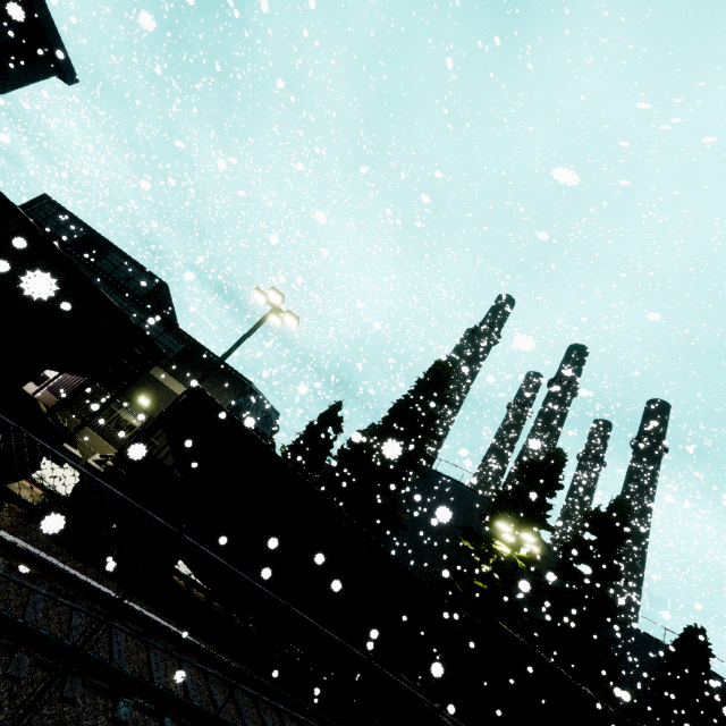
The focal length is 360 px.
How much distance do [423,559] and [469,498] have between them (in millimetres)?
5496

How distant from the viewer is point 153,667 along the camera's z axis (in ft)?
19.7

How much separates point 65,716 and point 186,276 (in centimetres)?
604

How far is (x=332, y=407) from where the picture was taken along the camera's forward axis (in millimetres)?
21297

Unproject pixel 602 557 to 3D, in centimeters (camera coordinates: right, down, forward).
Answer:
(1481, 1201, 2241)

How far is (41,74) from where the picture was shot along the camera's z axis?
2123cm

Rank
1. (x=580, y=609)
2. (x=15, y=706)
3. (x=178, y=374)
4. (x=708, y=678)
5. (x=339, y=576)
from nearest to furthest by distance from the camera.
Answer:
(x=15, y=706)
(x=339, y=576)
(x=178, y=374)
(x=708, y=678)
(x=580, y=609)

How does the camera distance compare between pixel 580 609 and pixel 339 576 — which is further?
pixel 580 609

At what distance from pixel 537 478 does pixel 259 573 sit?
1843cm

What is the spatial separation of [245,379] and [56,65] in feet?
72.7

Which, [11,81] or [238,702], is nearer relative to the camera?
[238,702]

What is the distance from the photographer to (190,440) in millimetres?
8609

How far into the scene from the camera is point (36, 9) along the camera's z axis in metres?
19.1

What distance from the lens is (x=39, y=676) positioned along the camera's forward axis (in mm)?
4246

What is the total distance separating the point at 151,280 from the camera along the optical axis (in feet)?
78.3

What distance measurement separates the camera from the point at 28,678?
4137 millimetres

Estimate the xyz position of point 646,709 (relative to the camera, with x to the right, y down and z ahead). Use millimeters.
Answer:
(18725, 22927, 24016)

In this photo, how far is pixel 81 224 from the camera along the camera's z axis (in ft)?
79.8

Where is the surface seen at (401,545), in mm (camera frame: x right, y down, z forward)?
(2710, 12986, 25891)

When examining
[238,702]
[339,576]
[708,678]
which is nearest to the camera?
[238,702]

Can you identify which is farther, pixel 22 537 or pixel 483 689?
pixel 483 689

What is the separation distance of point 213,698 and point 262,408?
1935 cm

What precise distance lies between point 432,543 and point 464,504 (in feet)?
12.2
